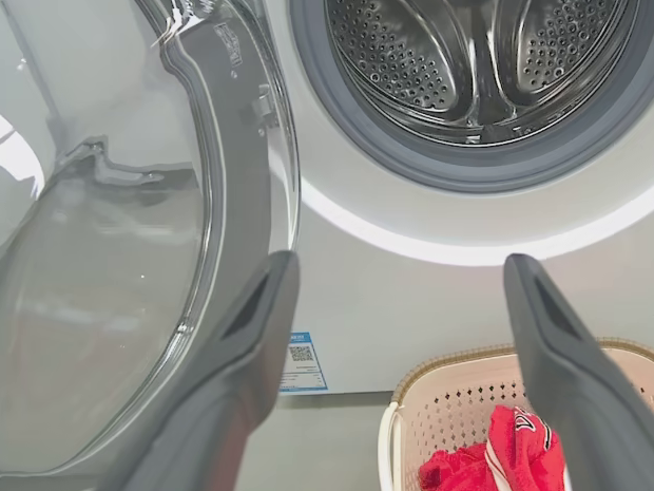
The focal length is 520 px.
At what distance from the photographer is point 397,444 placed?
458 millimetres

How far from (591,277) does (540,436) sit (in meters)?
0.166

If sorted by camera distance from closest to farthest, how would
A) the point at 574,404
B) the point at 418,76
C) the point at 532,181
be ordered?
the point at 574,404 → the point at 532,181 → the point at 418,76

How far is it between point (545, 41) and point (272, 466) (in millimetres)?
672

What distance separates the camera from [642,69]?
1.274 ft

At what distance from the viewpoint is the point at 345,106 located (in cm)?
46.5

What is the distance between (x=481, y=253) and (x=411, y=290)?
85mm

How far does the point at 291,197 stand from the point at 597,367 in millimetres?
281

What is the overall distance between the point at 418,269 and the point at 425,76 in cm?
41.3

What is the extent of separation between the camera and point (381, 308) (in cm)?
56.8

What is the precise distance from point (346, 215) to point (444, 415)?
0.236 m

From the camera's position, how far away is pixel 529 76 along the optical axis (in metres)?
0.729

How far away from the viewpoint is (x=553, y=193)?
1.544 feet

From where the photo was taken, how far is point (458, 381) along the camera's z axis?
0.525 meters

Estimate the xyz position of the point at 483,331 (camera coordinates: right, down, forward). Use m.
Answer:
(0.176, 0.098, 0.561)

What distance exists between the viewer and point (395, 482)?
1.414ft

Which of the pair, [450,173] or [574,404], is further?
[450,173]

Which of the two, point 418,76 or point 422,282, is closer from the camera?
point 422,282

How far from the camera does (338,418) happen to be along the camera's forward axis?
2.174 feet

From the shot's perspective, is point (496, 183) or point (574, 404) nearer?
point (574, 404)

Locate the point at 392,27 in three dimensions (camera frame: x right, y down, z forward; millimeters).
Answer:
(103, -342, 781)

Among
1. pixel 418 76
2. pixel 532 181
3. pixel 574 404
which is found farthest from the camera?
pixel 418 76

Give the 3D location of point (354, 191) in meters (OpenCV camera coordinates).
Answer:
(0.029, -0.053, 0.514)
